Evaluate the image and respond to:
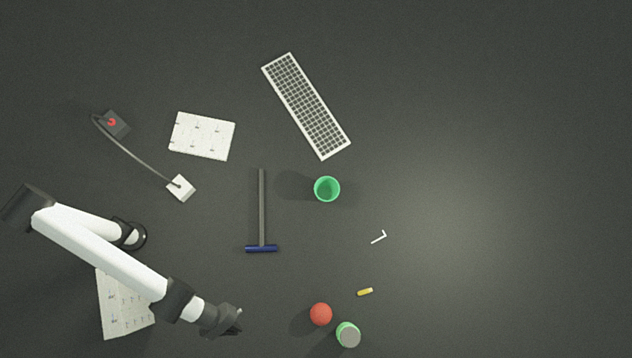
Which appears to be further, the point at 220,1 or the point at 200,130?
the point at 220,1

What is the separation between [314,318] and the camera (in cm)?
142.4

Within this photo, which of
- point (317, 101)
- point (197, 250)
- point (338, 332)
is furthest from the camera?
point (317, 101)

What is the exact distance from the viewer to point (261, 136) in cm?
160.3

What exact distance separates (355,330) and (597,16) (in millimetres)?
1653

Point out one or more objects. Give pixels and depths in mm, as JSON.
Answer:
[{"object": "box", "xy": [121, 307], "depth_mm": 1188}, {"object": "keyboard", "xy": [305, 106], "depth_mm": 1621}, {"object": "book", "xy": [202, 136], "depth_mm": 1569}, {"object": "cup", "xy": [326, 189], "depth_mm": 1574}]

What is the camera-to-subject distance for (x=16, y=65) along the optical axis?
1.595 meters

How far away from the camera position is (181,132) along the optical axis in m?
1.566

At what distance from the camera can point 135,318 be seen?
1.274 meters

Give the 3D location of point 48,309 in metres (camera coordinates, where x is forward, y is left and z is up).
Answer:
(1.429, 0.900, -0.437)

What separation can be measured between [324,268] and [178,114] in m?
0.779

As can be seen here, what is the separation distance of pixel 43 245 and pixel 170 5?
101.1cm

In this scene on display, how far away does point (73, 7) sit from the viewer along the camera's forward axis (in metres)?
1.658

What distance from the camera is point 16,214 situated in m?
0.900

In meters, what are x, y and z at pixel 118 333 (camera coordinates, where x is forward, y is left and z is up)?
(1.169, 0.544, -0.423)

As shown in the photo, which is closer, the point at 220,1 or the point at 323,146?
the point at 323,146

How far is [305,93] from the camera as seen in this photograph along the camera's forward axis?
1.632 meters

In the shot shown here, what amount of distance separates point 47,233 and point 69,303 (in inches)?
25.22
